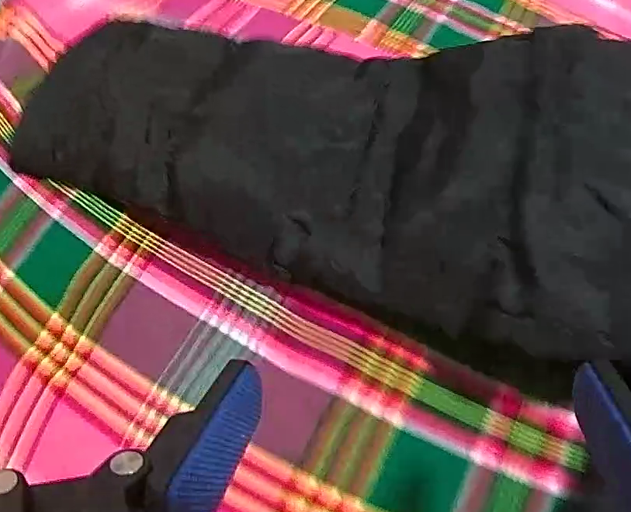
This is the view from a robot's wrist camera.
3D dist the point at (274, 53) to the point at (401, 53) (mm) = 98
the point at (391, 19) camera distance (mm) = 300
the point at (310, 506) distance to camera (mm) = 163
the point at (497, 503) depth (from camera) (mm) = 162
